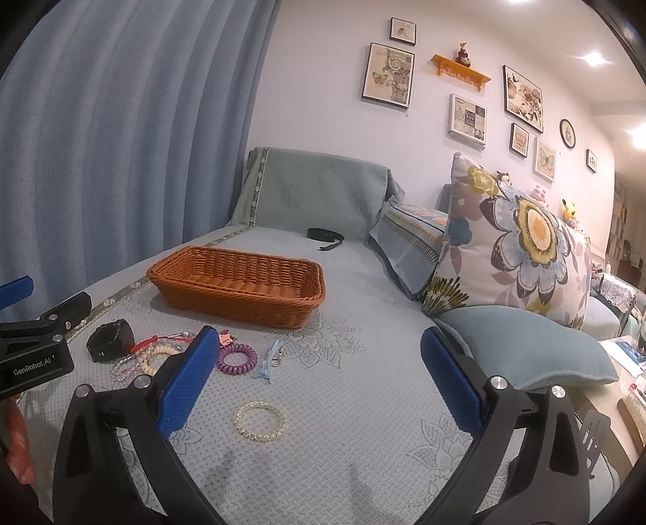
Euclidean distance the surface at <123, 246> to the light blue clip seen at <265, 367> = 58.2 cm
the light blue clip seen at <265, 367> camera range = 28.0 cm
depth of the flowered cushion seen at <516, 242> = 42.4 cm
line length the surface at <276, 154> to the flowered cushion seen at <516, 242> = 122.5 cm
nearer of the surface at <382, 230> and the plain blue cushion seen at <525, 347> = The plain blue cushion seen at <525, 347>
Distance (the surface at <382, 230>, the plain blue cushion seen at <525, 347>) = 91.2 cm
